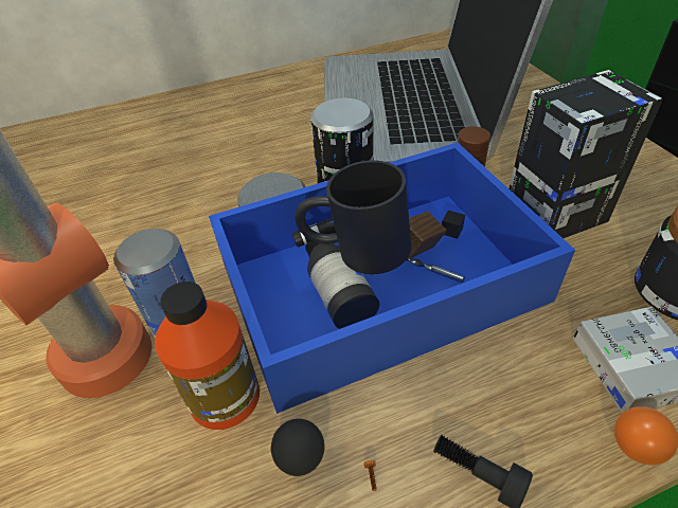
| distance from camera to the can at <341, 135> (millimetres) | 566 |
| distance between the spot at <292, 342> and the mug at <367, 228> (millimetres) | 141 |
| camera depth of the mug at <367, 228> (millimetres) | 436 |
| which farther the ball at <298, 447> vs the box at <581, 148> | box |
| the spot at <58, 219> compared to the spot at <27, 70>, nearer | spot at <58, 219> |
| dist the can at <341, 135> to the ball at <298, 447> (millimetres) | 340 |
